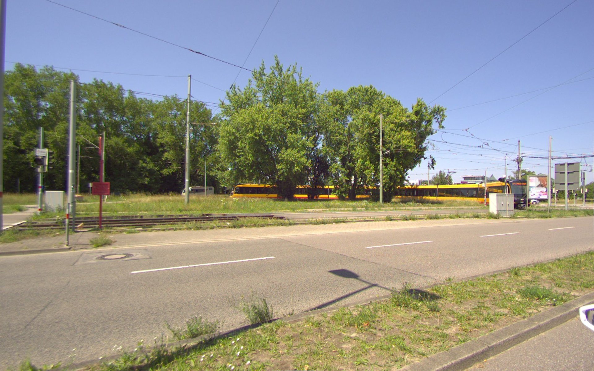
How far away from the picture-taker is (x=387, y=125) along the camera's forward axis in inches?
1499

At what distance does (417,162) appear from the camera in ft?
135

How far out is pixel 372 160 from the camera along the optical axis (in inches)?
1537

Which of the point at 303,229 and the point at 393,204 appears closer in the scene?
the point at 303,229

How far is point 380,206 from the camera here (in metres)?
28.0

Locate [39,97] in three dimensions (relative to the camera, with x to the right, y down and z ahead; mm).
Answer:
(-44794, -14938, 52541)

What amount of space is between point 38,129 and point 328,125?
161 feet

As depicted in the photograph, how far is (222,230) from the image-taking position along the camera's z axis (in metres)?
11.5

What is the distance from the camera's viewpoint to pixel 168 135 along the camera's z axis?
218ft

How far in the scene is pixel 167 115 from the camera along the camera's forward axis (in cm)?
6765

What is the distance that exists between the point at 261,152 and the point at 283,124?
4.77 metres

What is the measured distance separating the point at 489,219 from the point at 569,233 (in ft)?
22.2

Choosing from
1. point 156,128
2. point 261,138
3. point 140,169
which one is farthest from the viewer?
point 156,128

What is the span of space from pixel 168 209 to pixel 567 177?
112 feet

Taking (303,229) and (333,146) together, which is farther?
(333,146)

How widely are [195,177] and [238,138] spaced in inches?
1386

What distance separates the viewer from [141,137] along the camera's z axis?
78.8m

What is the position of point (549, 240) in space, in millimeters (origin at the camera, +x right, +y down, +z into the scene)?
(8061, 1649, 9806)

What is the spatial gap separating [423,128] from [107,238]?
137 ft

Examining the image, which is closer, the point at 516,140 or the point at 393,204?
the point at 393,204

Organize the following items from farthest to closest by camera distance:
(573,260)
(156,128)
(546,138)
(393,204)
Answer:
(156,128), (546,138), (393,204), (573,260)

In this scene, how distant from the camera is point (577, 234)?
11.4 metres

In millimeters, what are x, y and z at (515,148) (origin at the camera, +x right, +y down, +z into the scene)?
(38200, -6664, 53699)
